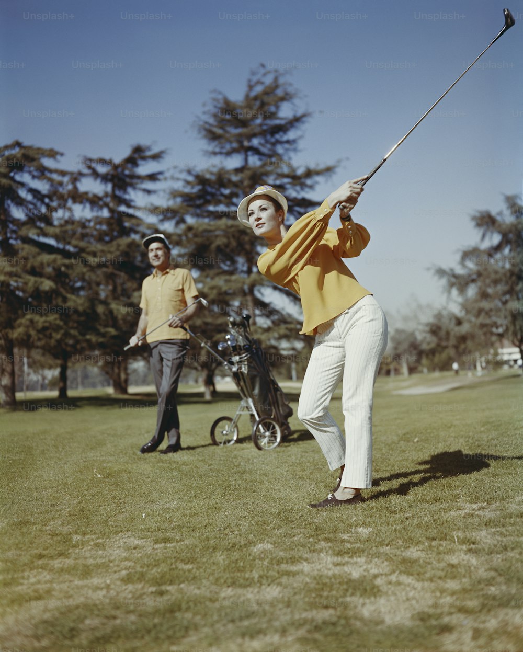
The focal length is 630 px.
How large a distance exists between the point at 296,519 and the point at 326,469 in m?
1.70

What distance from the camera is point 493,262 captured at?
2775 centimetres

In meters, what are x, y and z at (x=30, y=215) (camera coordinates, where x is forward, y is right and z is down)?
(19.94, -7.33, -3.51)

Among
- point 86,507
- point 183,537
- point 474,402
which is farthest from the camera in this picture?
point 474,402

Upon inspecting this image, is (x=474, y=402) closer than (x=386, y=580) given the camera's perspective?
No

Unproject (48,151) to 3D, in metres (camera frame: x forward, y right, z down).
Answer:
(19.91, -6.73, -5.51)

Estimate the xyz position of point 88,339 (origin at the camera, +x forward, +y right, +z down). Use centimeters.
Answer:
(2062, -567, 43)

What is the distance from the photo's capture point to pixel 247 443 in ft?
24.8

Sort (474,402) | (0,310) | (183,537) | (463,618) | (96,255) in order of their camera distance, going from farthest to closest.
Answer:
(96,255) > (0,310) > (474,402) > (183,537) > (463,618)

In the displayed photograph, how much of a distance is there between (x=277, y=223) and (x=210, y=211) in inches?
825

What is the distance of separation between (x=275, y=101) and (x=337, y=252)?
2307 cm

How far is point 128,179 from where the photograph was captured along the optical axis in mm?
26500

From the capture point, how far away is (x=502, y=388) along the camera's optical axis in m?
20.8

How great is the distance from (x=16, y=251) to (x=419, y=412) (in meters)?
14.1

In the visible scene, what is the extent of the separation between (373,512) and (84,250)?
67.7 ft

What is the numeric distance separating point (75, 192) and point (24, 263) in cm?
686

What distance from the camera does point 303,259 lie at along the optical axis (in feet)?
12.4

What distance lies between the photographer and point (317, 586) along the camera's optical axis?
2.44m

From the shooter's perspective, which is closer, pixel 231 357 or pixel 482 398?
pixel 231 357

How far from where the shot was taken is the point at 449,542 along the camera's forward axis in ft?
9.74

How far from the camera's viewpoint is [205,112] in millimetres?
25234

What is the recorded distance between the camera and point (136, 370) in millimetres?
42094

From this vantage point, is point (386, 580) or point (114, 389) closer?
point (386, 580)
